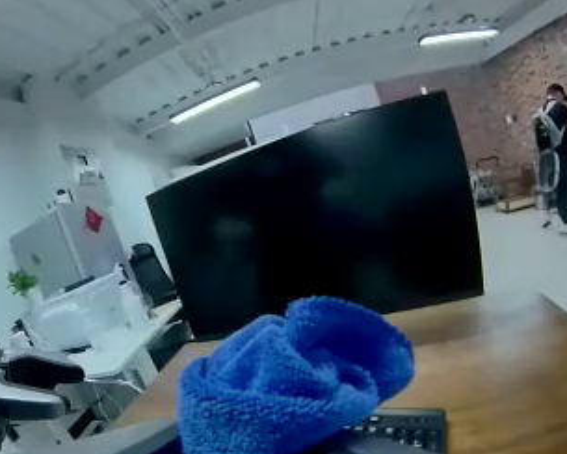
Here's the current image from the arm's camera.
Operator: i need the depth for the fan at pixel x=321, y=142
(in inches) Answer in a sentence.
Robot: This photo doesn't show any fan.
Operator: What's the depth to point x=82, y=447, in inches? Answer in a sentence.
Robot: The camera is 1.8 inches from point x=82, y=447.
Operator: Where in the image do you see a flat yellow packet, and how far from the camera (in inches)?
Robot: There isn't a flat yellow packet in this view.
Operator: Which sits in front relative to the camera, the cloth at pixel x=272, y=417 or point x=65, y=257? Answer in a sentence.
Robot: It's the cloth at pixel x=272, y=417.
